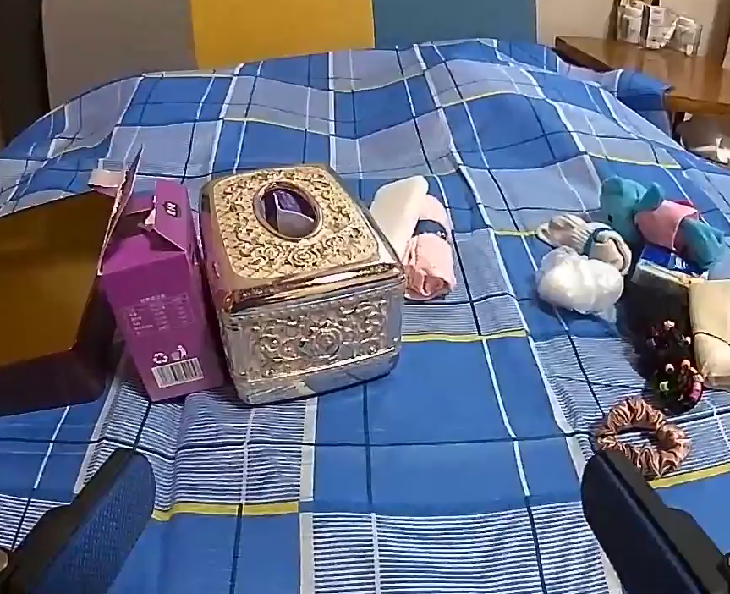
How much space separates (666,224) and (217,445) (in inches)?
17.90

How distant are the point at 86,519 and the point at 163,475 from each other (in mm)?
276

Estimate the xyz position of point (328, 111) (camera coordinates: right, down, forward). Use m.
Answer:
(-0.061, -0.312, 0.836)

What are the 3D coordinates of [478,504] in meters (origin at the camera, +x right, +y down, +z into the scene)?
(0.069, 0.126, 0.294)

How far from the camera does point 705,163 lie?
27.03 inches

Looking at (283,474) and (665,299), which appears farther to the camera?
(665,299)

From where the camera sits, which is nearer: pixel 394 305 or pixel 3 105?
pixel 394 305

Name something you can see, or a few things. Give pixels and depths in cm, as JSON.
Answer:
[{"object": "purple carton", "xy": [162, 290], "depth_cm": 31.3}, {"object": "ornate silver tissue box", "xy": [307, 282], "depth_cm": 31.1}, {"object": "dark beaded scrunchie", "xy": [672, 361], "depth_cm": 35.5}, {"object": "cream roll", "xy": [716, 332], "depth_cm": 37.1}, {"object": "brown scrunchie", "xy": [641, 435], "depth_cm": 32.7}]

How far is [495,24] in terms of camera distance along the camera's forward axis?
40.10 inches

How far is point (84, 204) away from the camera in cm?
53.9

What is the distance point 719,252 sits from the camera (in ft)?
1.401

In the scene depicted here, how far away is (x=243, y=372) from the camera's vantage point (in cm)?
33.2

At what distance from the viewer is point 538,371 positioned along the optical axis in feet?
1.254

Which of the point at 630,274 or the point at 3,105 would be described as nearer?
the point at 630,274

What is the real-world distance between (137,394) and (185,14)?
0.914m

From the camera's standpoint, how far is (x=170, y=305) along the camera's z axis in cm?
32.0

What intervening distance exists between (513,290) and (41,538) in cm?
43.9

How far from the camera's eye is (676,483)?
0.953ft
